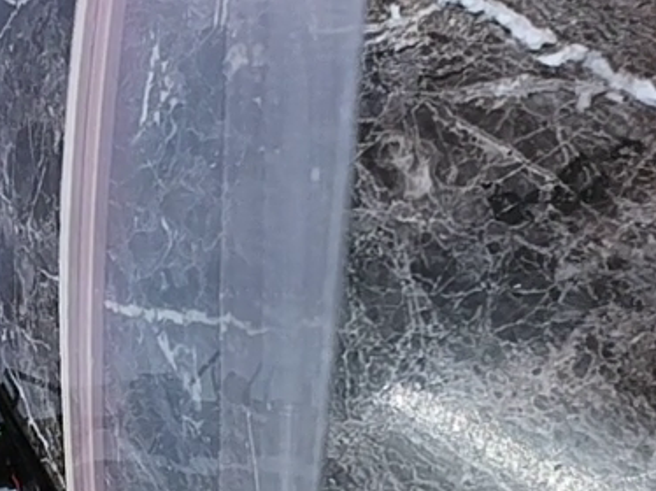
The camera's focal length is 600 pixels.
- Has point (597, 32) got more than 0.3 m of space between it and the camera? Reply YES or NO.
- NO.
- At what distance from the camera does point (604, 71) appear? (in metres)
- 0.116 m.
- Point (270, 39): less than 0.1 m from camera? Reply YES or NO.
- NO.
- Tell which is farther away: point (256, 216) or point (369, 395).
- Point (256, 216).
